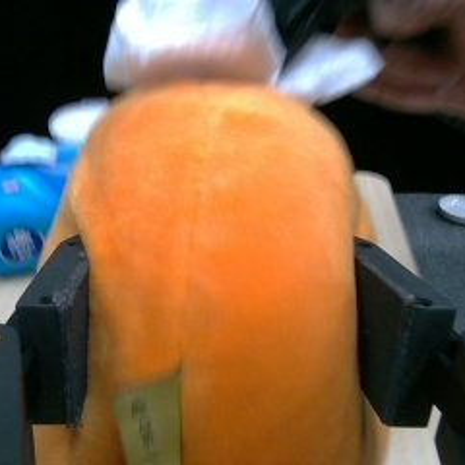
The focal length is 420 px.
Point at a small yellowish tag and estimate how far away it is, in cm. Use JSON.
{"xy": [150, 423], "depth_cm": 7.7}
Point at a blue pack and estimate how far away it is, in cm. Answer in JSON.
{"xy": [20, 243], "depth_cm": 32.4}
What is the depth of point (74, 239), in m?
0.094
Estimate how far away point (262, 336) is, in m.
0.075
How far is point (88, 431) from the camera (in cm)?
8.1
